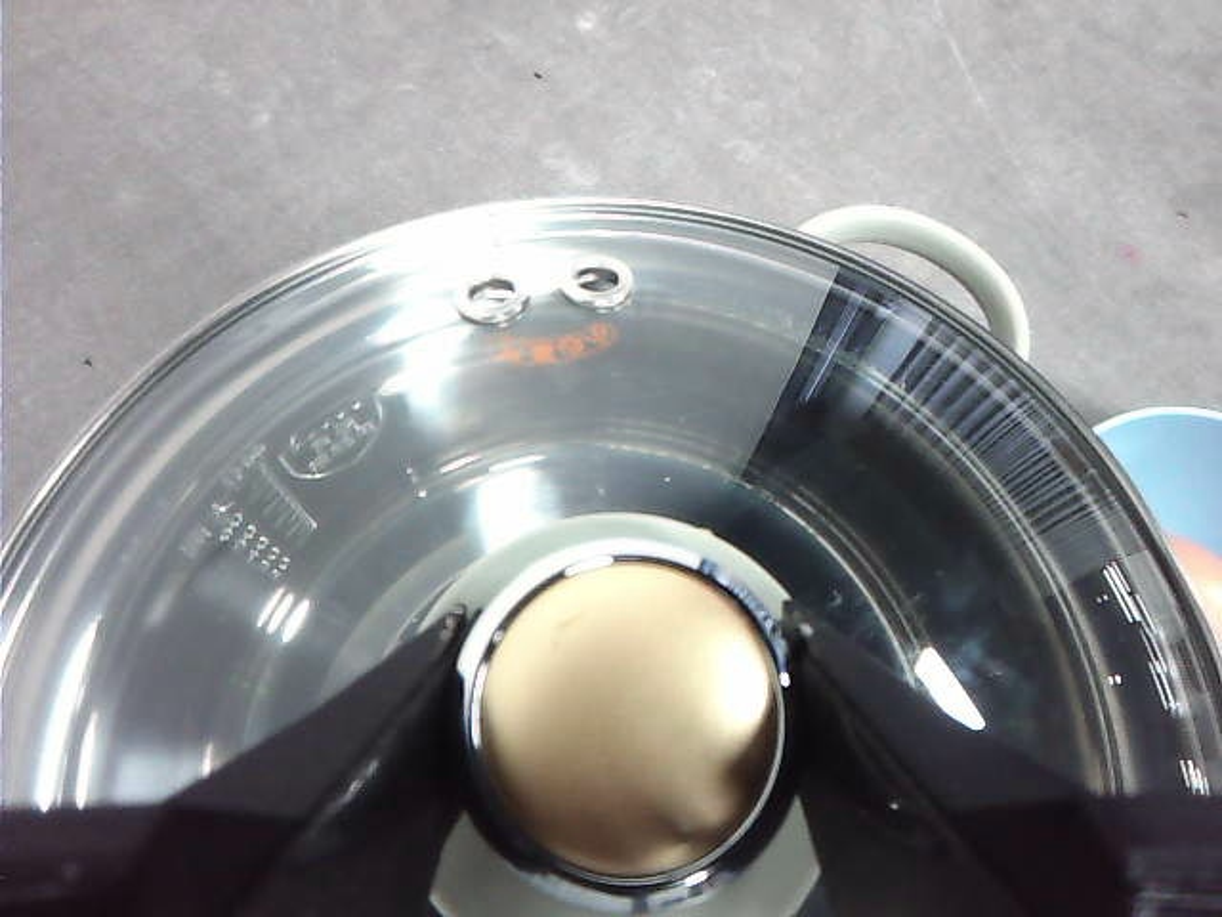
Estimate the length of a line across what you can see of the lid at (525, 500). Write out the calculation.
Physical size ≈ 22.6 cm
Edges: (35, 507), (1131, 493)
Size in the image = sqrt((1131 - 35)^2 + (507 - 493)^2) = 1096 px
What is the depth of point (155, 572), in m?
0.18
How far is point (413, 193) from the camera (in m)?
0.37
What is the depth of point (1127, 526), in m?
0.18
